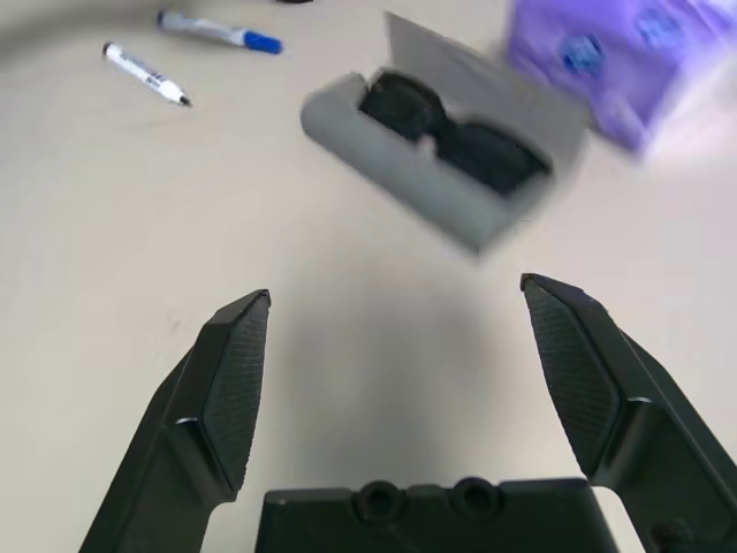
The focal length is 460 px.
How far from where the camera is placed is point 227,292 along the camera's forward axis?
0.800ft

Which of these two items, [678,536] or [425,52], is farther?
[425,52]

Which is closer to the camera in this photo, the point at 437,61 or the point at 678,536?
the point at 678,536

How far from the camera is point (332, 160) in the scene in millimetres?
299

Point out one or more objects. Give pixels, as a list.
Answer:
- grey glasses case [443, 172]

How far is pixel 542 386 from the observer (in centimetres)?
20.4

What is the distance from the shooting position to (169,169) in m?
0.302

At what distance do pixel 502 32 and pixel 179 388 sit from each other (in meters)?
0.402

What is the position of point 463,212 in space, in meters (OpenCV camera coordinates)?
(0.052, -0.033, 0.234)

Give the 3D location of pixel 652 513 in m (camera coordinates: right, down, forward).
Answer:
(0.050, 0.041, 0.077)

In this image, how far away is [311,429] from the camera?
0.198 meters

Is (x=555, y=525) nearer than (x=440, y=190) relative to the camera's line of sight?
Yes

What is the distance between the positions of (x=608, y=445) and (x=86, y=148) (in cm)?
36.1

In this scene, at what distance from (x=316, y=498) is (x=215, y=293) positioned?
195 mm

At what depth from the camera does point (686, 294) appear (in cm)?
22.5

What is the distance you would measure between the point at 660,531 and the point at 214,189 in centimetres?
27.7

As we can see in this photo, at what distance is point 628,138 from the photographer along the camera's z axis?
278 millimetres

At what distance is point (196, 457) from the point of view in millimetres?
83
